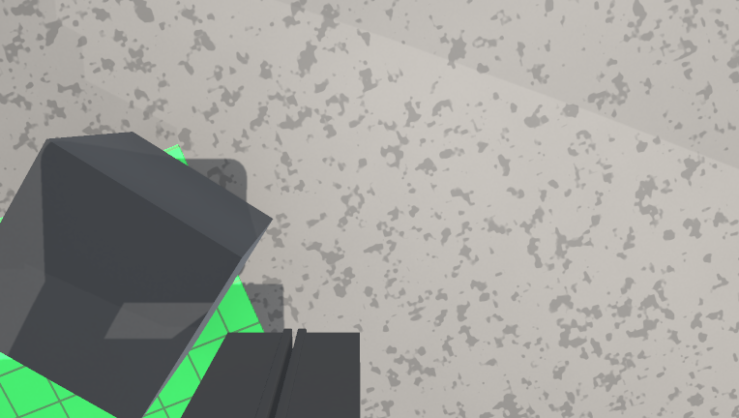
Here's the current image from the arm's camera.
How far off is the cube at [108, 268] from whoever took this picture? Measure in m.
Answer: Approx. 0.120 m.
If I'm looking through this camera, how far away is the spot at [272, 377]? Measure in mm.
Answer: Approx. 76 mm.
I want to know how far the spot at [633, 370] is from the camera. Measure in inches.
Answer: Approx. 6.9 in.
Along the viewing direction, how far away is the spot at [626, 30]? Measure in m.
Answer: Approx. 0.159 m.
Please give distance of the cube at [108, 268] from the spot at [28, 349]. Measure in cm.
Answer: Approx. 2.5 cm.
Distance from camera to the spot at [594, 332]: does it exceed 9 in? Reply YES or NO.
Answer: NO.
